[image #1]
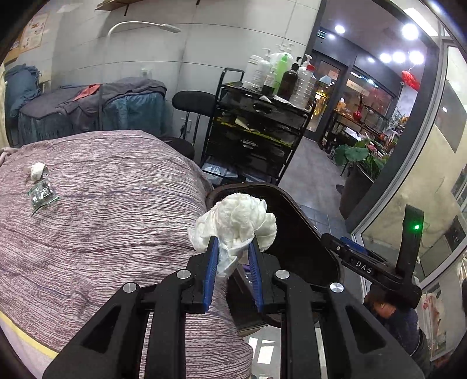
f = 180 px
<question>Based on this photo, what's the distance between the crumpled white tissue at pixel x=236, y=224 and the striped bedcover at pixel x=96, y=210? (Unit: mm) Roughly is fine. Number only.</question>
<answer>216</answer>
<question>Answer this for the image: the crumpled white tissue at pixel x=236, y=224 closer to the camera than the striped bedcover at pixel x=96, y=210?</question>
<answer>Yep</answer>
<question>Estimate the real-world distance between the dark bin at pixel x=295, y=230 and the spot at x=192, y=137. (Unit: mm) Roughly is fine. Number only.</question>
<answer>902</answer>
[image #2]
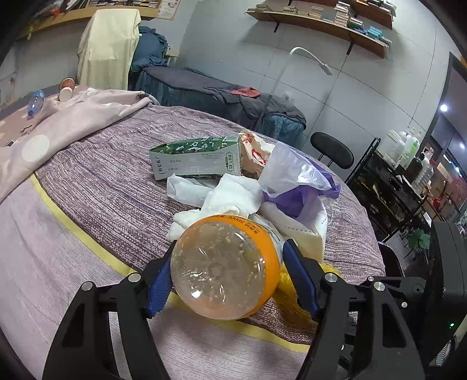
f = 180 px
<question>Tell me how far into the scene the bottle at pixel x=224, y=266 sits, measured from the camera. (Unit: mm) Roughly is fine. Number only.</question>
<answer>85</answer>
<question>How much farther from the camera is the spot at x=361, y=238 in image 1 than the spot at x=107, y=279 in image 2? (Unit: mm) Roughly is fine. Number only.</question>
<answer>1149</answer>
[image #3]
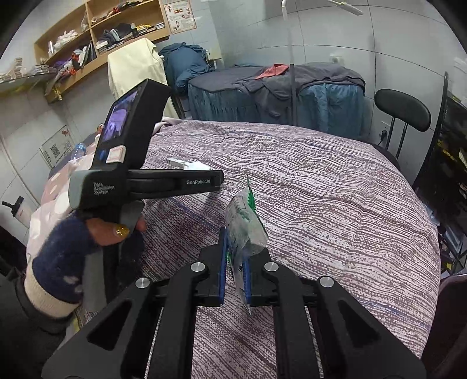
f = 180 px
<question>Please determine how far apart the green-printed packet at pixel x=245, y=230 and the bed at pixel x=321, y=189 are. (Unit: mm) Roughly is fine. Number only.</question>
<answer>120</answer>
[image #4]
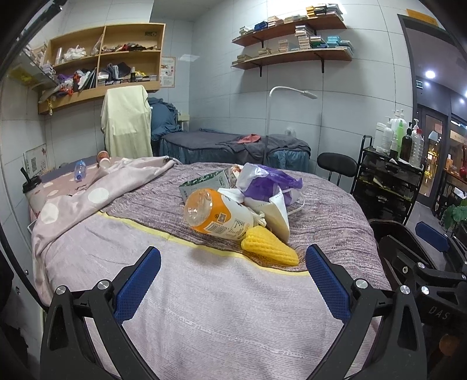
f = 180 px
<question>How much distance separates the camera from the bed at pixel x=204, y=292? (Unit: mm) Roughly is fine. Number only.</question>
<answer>180</answer>
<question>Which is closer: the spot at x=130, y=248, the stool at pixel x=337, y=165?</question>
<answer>spot at x=130, y=248</answer>
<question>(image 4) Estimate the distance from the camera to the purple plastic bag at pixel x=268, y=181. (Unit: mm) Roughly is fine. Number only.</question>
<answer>327</answer>
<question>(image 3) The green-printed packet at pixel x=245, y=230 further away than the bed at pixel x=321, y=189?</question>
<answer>Nope</answer>
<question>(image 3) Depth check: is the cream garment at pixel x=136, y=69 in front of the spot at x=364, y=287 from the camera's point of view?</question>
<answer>Nope</answer>
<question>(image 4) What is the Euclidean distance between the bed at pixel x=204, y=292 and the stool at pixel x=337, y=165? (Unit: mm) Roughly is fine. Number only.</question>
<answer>1137</answer>
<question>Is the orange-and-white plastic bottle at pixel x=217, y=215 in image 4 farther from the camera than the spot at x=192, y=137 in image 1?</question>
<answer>Nope</answer>
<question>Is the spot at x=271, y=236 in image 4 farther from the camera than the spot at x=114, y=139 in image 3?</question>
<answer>Yep</answer>
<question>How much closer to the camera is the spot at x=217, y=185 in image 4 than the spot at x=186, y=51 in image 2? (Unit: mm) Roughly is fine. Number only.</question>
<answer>1488</answer>
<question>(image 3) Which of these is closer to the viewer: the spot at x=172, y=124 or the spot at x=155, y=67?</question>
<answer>spot at x=172, y=124</answer>
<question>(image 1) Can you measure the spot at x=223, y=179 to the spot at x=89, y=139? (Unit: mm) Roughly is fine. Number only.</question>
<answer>516</answer>
